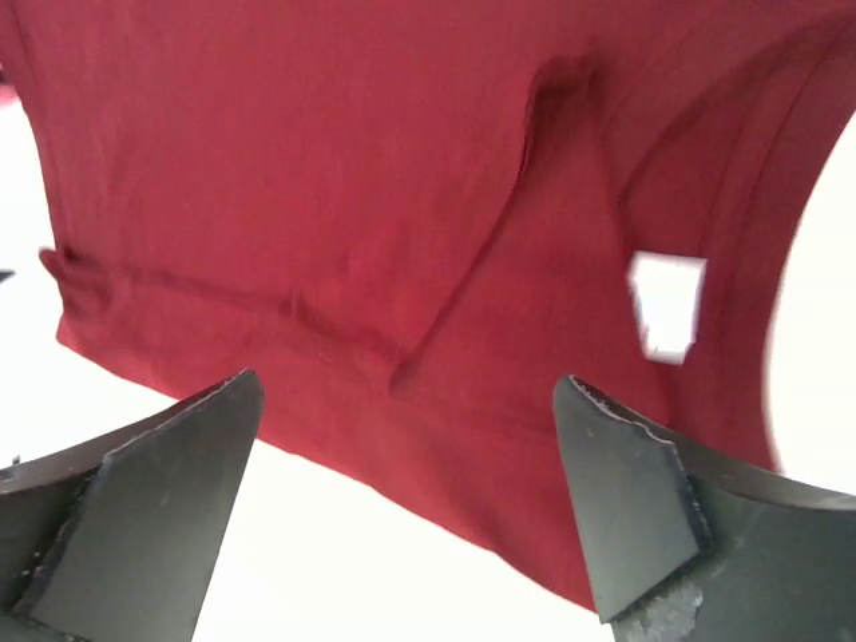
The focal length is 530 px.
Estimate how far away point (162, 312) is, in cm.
41.4
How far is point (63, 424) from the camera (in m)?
0.638
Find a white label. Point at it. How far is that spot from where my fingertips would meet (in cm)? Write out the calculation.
Where the fingertips would meet: at (406, 387), depth ≈ 14.9 cm
White label: at (665, 305), depth ≈ 19.1 cm
Ahead = object depth - fingertip depth = 19.1 - 14.9 = 4.2 cm
Right of the fingertips ≈ 9.3 cm
Down from the fingertips ≈ -2.5 cm
Straight-line distance = sqrt(ahead^2 + right^2 + down^2) = sqrt(4.2^2 + 9.3^2 + (-2.5)^2) = 10.5 cm
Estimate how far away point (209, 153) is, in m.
0.337
